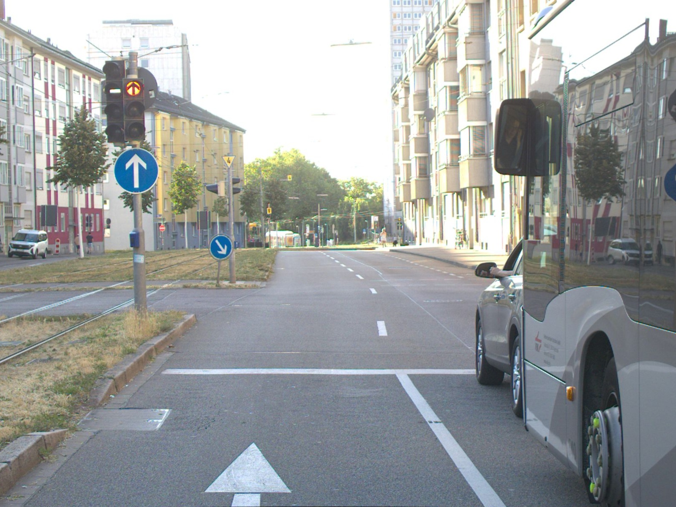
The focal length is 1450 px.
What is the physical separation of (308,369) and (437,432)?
4877 mm

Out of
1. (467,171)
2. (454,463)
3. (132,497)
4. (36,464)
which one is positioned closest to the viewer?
(132,497)

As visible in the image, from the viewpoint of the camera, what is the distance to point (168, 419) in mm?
11964

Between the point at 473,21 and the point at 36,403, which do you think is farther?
the point at 473,21

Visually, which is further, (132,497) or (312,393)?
(312,393)

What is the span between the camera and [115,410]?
1257 cm

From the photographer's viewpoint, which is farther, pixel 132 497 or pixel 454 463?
pixel 454 463

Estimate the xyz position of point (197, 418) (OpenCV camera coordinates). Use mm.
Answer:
(-1149, 1348, 11884)

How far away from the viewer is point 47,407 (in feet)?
40.2

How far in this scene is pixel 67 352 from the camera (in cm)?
1726

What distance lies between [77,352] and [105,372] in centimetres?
283

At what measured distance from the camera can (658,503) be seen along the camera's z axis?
5.76 metres

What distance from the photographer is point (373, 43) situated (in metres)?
54.1

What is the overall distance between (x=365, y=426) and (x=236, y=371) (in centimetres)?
436

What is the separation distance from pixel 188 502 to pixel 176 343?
10.4 metres

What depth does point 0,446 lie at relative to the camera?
965 cm

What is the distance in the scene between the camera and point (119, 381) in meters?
13.6

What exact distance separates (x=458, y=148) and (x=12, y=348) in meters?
58.1

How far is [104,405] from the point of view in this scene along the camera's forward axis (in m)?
12.6

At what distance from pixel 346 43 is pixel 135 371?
40.8 metres

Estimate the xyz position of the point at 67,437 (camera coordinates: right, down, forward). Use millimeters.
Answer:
(-1925, 1299, 10295)

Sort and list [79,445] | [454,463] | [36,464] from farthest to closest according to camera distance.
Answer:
[79,445]
[454,463]
[36,464]

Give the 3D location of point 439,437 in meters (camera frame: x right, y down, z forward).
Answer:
(0.75, 1.36, 10.82)
